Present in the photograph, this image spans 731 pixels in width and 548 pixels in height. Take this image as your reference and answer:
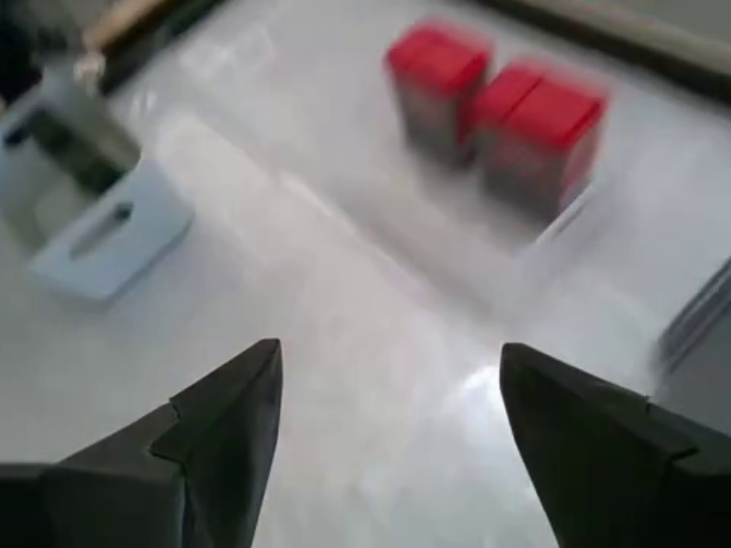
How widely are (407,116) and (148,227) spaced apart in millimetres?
224

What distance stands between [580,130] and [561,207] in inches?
2.42

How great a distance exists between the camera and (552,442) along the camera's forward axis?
0.08 meters

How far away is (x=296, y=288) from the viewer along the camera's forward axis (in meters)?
0.38

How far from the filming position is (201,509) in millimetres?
62

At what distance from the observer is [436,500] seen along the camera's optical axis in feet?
0.93

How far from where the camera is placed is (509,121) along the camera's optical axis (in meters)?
0.28

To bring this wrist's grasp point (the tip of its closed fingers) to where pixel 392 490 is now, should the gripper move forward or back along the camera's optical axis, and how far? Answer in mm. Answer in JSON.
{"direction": "forward", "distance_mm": 181}

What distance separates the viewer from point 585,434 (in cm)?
7.5

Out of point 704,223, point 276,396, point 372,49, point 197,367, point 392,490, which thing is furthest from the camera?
point 372,49

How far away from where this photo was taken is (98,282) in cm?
39.4

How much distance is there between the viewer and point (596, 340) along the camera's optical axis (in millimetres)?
299

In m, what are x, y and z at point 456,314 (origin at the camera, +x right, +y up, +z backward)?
(0.060, -0.027, -0.331)

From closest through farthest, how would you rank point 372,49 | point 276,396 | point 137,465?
point 137,465, point 276,396, point 372,49

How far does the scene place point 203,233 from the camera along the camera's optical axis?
0.43 metres

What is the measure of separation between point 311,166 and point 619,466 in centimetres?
39.2

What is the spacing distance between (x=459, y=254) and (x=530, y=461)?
0.27 meters

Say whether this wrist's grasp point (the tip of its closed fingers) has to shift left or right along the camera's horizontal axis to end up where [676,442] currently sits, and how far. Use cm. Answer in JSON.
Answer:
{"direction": "right", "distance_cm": 3.3}

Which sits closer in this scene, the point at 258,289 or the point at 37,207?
the point at 258,289

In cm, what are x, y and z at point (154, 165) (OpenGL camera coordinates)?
(-16.5, 8.5, -37.7)

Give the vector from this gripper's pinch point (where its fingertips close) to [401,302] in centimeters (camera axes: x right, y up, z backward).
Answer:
(1.8, 0.0, -23.7)

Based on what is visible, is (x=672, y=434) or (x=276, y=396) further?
(x=276, y=396)

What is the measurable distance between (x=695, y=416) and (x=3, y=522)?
1.030 feet

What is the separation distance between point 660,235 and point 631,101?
116 mm

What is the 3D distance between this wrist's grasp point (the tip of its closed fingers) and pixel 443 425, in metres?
0.21

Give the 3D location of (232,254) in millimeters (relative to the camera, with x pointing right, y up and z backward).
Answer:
(-112, 16, -409)

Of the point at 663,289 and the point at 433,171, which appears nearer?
the point at 663,289
